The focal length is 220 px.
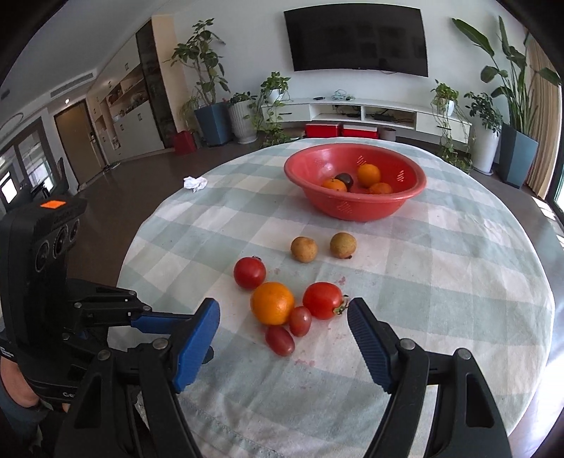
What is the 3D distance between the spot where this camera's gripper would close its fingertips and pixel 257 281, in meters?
0.076

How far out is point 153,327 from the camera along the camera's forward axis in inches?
5.65

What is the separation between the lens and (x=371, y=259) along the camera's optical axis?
218mm

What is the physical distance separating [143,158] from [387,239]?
14.420 feet

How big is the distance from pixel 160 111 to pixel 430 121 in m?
3.432

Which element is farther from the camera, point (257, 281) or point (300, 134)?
point (300, 134)

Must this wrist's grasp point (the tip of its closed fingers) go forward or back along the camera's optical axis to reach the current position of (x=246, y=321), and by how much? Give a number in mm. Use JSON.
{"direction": "forward", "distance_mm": 56}

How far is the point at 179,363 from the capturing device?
0.062 m

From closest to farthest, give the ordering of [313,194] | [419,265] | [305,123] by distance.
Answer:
[419,265] < [313,194] < [305,123]

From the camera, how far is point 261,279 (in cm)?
20.4

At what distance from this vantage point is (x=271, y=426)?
0.112 meters

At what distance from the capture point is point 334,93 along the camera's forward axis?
178.7cm

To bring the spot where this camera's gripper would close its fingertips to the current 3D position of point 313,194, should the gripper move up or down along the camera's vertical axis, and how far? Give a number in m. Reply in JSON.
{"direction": "up", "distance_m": 0.096}

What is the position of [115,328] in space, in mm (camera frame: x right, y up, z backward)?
(-193, -97, -180)

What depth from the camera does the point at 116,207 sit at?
1.819 meters

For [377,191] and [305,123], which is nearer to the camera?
[377,191]

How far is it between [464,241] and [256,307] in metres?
0.269

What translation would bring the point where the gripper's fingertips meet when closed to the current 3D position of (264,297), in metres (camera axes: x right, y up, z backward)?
(-0.016, -0.005, -0.037)

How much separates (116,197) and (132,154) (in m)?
2.030

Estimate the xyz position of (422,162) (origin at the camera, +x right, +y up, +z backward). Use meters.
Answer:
(0.312, 0.183, -0.385)

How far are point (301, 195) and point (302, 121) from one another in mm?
2116

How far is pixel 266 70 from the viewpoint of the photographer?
1807 millimetres

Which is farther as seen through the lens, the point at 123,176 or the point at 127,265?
the point at 123,176

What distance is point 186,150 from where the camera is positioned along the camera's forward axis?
246.3cm

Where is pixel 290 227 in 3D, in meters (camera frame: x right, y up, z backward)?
(0.010, 0.023, -0.277)

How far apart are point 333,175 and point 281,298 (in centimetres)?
25.7

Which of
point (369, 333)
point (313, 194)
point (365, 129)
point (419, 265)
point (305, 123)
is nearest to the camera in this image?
point (369, 333)
